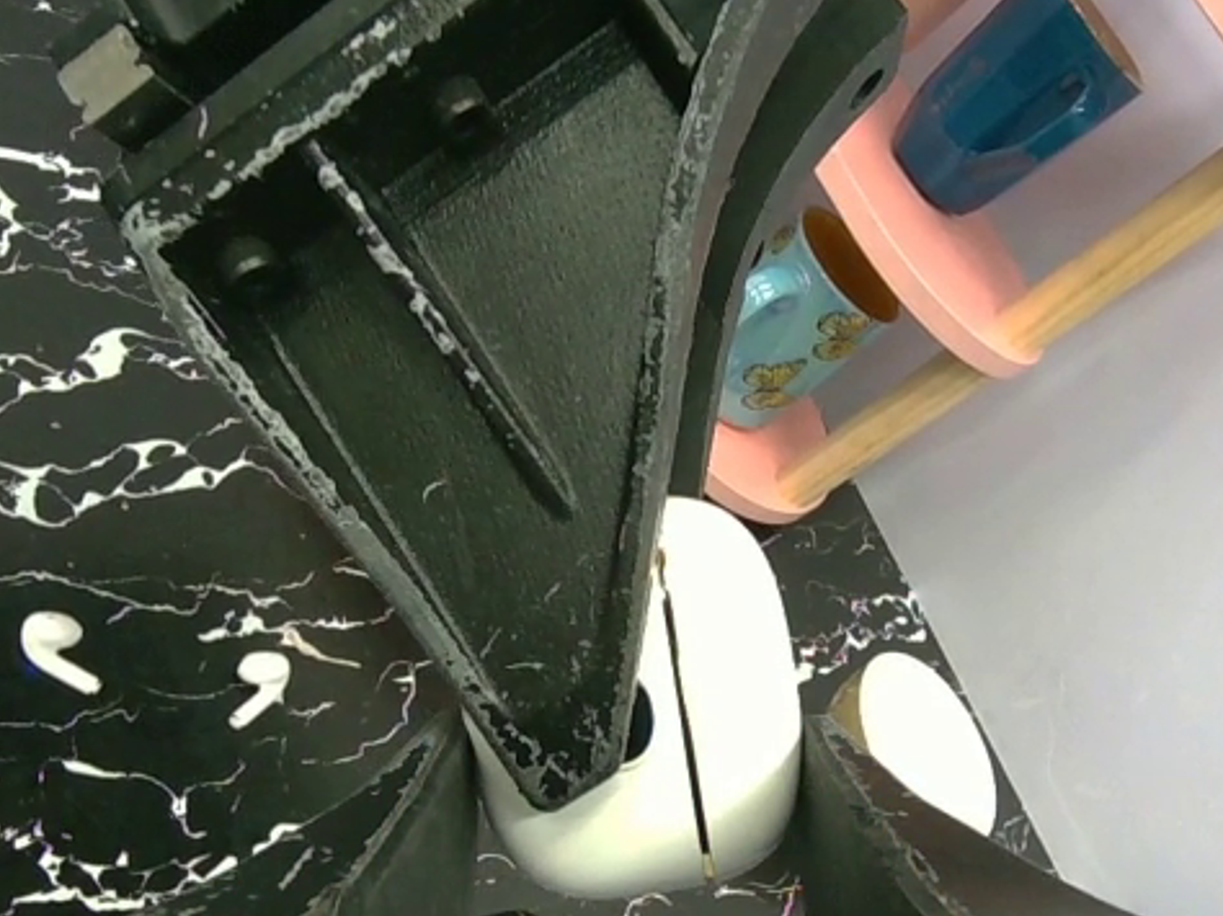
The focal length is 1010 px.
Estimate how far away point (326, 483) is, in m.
0.117
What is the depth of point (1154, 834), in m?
0.667
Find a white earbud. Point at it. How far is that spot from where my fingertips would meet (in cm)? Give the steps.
Where the fingertips would meet: pixel (637, 733), depth ~ 14.9 cm
White earbud: pixel (47, 630), depth ~ 34.2 cm
Ahead = object depth - fingertip depth = 34.2 - 14.9 = 19.3 cm
Right of the fingertips ~ -20.4 cm
Down from the fingertips ~ -0.9 cm
Straight-line distance = sqrt(ahead**2 + right**2 + down**2) = sqrt(19.3**2 + (-20.4)**2 + (-0.9)**2) = 28.1 cm
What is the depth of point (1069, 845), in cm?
70.7
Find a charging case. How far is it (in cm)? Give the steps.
Location: (625, 842)
Edges: (539, 881), (781, 607)
Span in the image = sqrt((781 - 539)**2 + (881 - 607)**2) = 366 px
Physical span ~ 4.9 cm
Distance = focal length * physical span / span in the image = 1010 * 4.9 / 366 = 13.5 cm
